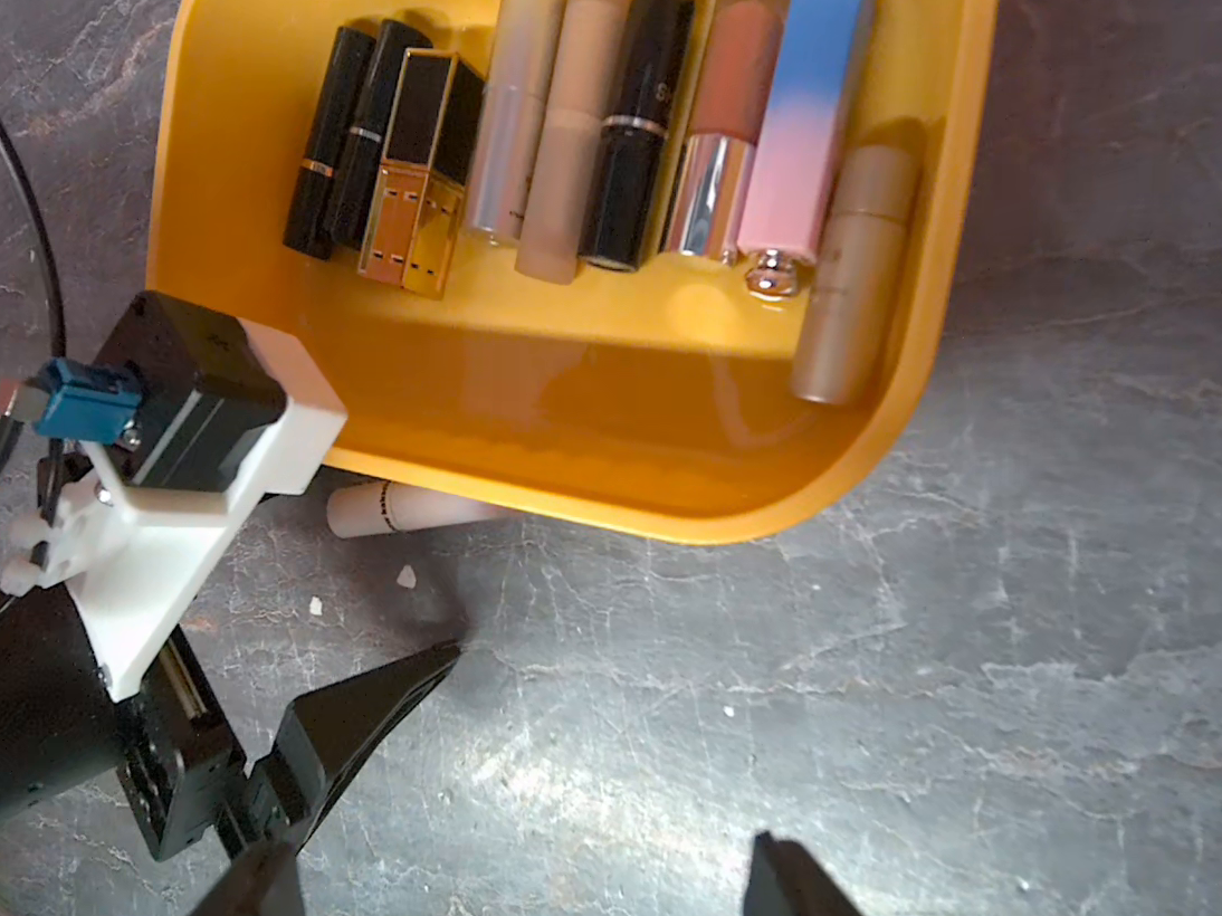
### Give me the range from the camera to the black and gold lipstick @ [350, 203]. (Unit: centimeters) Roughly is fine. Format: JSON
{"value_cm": 28}

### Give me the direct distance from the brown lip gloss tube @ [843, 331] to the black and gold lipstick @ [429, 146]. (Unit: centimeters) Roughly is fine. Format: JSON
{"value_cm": 15}

